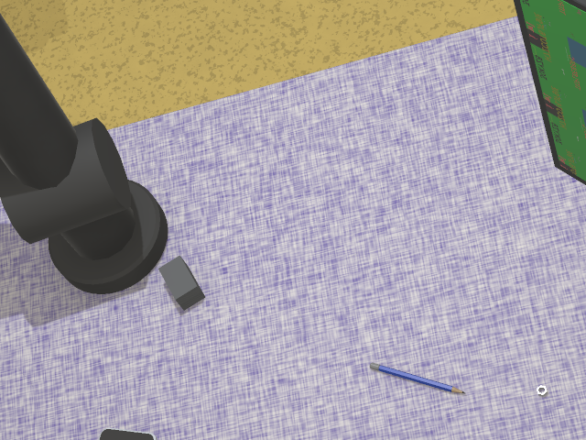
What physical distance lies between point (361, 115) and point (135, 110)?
135.7cm

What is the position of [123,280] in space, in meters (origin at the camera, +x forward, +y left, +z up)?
(1.737, 0.200, -0.072)

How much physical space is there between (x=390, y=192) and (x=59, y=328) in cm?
42.4

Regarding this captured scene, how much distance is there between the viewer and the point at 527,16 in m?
1.301

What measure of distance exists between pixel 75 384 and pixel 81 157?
280 mm

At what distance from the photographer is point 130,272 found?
5.679 feet

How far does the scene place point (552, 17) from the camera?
1.268 m

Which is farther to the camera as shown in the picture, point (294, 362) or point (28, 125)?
point (294, 362)

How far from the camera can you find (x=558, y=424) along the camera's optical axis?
1529mm

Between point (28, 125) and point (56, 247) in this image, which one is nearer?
point (28, 125)

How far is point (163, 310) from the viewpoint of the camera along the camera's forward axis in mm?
1728

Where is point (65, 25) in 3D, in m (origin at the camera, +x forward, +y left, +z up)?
(3.240, 0.500, 0.427)

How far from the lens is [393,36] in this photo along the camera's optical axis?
2979mm

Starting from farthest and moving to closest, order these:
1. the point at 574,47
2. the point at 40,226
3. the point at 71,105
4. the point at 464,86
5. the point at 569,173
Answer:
1. the point at 71,105
2. the point at 464,86
3. the point at 40,226
4. the point at 569,173
5. the point at 574,47

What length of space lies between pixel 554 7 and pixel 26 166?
0.621 meters

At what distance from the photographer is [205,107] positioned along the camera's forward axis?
6.081 feet

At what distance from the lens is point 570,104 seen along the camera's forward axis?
54.46 inches

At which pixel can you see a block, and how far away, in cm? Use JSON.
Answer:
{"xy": [181, 282], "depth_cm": 170.4}
